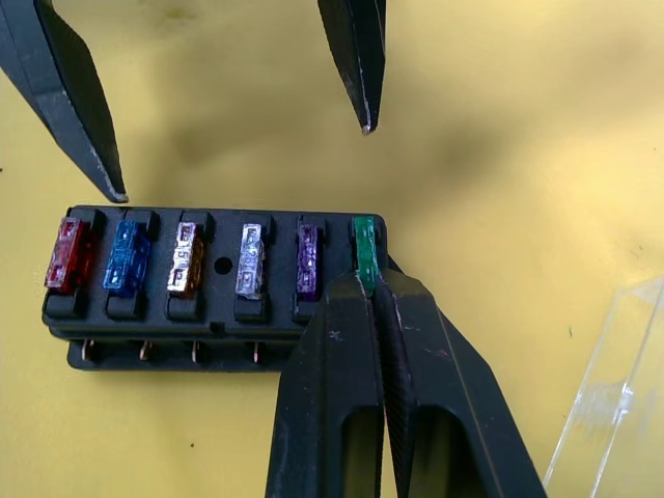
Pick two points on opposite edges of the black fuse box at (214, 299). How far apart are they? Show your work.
Actual size: about 4.6 cm
Edge pixels: (214, 369), (216, 209)
Size in the image = sqrt((216 - 214)^2 + (369 - 209)^2) = 160 px
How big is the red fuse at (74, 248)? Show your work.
Actual size: about 2.0 cm
Edge pixels: (62, 293), (82, 222)
Size in the image = sqrt((82 - 62)^2 + (293 - 222)^2) = 74 px
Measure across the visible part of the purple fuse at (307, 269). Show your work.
Actual size: about 2.2 cm
Edge pixels: (307, 224), (307, 300)
Size in the image = 300 - 224 = 76 px
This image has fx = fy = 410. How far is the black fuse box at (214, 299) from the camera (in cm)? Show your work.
Depth = focal length * actual size / size in the image = 410 * 4.6 / 160 = 11.8 cm
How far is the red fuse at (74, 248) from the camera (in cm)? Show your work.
Depth = focal length * actual size / size in the image = 410 * 2.0 / 74 = 11.1 cm
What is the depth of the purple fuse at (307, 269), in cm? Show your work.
Depth = focal length * actual size / size in the image = 410 * 2.2 / 76 = 11.9 cm
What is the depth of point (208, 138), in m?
0.154
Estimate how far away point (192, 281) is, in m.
0.108
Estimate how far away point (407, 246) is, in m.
0.140
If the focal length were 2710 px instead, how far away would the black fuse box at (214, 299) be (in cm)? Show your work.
Depth = focal length * actual size / size in the image = 2710 * 4.6 / 160 = 77.9 cm
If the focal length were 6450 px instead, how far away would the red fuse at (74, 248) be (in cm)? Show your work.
Depth = focal length * actual size / size in the image = 6450 * 2.0 / 74 = 174.3 cm
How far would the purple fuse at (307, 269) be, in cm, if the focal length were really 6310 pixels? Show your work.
Depth = focal length * actual size / size in the image = 6310 * 2.2 / 76 = 182.7 cm
